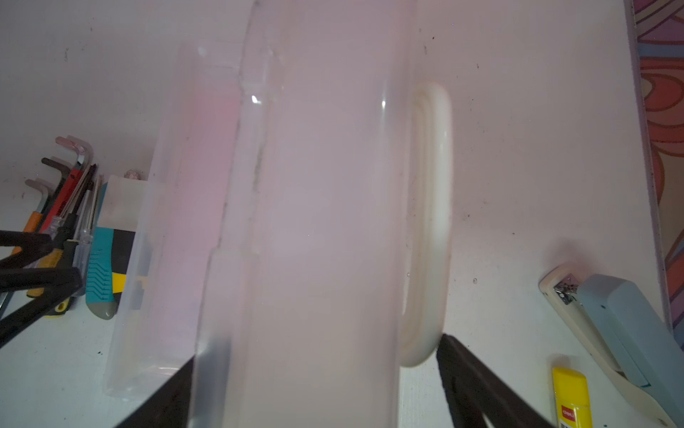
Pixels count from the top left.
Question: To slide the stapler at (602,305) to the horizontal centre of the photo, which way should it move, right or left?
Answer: left

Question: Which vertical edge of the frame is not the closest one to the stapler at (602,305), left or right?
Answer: left

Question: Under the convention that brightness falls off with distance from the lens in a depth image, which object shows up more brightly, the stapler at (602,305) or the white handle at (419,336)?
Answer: the white handle

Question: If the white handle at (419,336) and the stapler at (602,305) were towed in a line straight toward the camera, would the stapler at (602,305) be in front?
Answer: no

